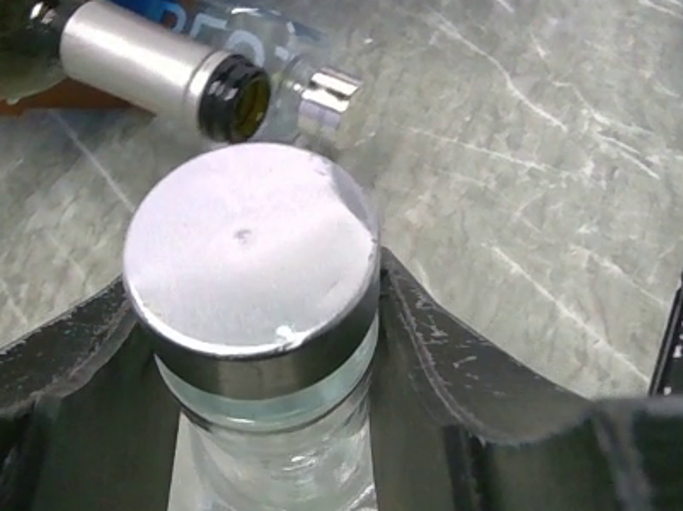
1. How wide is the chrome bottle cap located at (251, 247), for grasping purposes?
about 3.1 cm
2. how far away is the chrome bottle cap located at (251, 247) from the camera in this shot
about 8.9 cm
